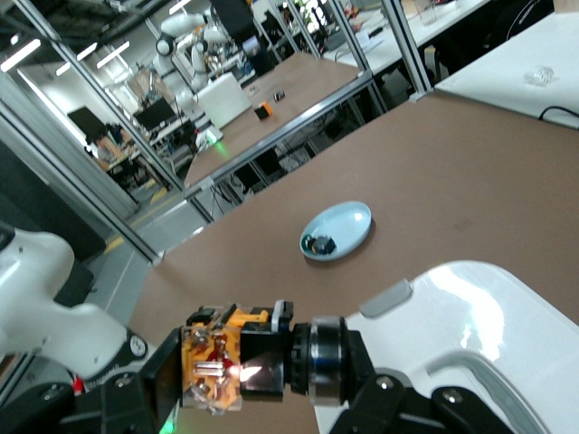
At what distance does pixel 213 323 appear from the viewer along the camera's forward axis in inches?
5.52

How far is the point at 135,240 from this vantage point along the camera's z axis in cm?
134.2

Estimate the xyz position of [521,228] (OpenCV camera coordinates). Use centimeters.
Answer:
(37.5, 1.6, 56.7)

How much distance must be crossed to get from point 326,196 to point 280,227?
0.513 ft

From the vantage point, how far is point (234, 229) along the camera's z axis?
1169 millimetres

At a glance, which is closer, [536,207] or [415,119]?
[536,207]

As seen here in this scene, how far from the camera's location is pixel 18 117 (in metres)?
1.097

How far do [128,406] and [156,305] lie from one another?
3.417 ft

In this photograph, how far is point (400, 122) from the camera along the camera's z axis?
1.114m

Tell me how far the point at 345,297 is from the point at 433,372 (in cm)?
35.5

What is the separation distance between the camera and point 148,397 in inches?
4.43

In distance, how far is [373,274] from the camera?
0.669 metres

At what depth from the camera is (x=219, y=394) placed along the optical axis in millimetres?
135

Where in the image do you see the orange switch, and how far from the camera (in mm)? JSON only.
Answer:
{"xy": [237, 365], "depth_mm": 135}

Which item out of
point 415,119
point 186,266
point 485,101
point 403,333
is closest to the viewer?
point 403,333

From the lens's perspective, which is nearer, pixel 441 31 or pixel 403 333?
pixel 403 333

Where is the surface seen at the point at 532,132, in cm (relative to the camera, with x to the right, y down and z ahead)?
(50.8, -18.2, 73.3)

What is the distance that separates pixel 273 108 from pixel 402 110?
1.122 m
